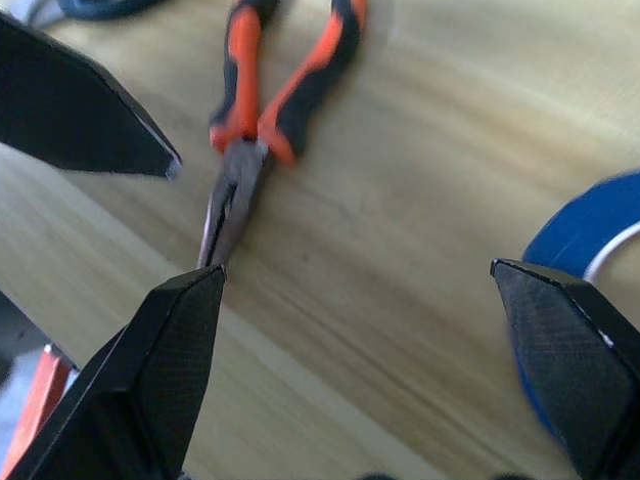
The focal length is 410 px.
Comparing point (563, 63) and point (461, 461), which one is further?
point (563, 63)

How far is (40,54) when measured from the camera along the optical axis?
91 mm

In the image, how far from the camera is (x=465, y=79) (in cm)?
15.4

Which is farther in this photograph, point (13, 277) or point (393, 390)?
point (13, 277)

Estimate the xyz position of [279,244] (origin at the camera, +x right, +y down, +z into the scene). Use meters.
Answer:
(-0.015, 0.002, 0.150)

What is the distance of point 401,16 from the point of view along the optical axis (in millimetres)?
167

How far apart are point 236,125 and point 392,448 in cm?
12.6

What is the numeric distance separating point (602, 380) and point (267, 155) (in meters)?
0.121

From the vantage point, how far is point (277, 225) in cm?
15.2

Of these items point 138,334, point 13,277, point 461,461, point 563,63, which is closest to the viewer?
point 138,334

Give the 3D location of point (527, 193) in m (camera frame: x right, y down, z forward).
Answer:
(0.071, -0.016, 0.137)

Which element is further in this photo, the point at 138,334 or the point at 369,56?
the point at 369,56

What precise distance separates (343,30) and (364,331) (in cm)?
11.6

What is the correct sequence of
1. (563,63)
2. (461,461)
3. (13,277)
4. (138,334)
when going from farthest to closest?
1. (13,277)
2. (563,63)
3. (461,461)
4. (138,334)

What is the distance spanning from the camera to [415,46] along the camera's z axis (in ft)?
0.532

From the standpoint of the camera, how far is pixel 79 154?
0.342 feet

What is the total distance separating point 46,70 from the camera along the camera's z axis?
93 millimetres

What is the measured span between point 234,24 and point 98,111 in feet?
0.312

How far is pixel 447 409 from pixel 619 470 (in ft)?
0.213

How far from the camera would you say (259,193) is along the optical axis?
0.155 meters

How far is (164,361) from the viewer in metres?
0.068

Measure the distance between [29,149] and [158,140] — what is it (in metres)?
0.033

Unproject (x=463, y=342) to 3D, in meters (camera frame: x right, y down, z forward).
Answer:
(0.046, 0.033, 0.130)
